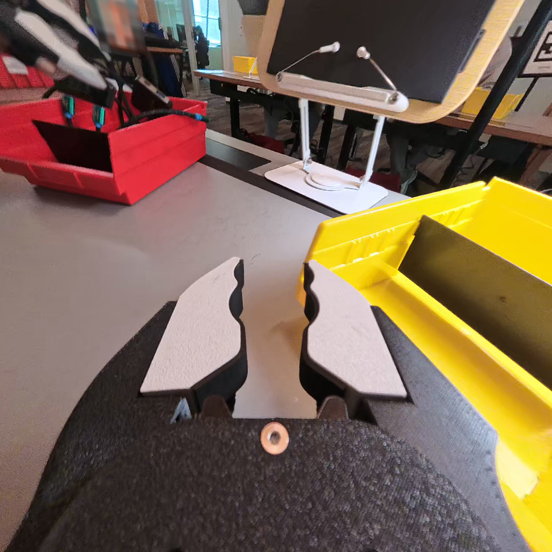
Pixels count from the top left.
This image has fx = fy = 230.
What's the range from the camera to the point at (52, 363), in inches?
7.4 inches
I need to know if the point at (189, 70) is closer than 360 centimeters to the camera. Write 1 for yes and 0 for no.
0
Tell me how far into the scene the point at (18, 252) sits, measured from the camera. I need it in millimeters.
273 millimeters
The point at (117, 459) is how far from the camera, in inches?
1.8 inches
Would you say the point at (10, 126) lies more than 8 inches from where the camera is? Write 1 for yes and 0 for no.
1
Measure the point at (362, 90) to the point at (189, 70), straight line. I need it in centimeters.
651.1 centimeters
